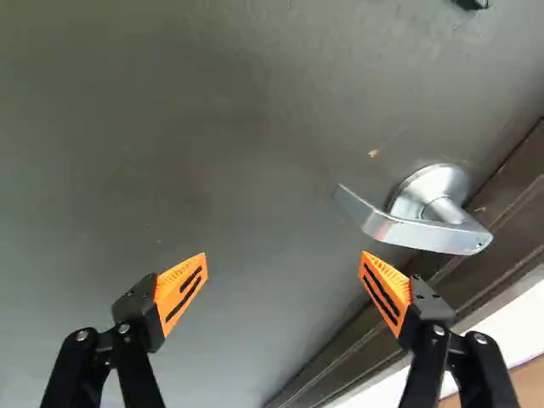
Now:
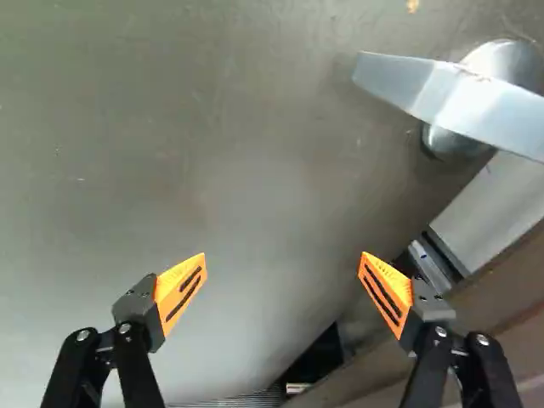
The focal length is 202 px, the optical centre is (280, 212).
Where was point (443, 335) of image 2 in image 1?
on the gripper
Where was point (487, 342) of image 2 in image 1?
on the gripper
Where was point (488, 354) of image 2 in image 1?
on the gripper
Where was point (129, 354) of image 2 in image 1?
on the gripper
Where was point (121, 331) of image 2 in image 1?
on the gripper
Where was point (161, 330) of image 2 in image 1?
on the gripper
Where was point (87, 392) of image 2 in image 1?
on the gripper
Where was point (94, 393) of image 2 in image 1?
on the gripper
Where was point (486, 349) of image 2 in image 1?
on the gripper
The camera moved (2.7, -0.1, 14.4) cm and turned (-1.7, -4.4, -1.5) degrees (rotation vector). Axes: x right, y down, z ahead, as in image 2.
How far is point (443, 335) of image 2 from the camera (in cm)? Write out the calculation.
Match in image 1: it moves with the camera, so can't triangulate
Depth ≈ 10.1 cm
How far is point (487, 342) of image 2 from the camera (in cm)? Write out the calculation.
Match in image 1: it moves with the camera, so can't triangulate
Depth ≈ 9.5 cm
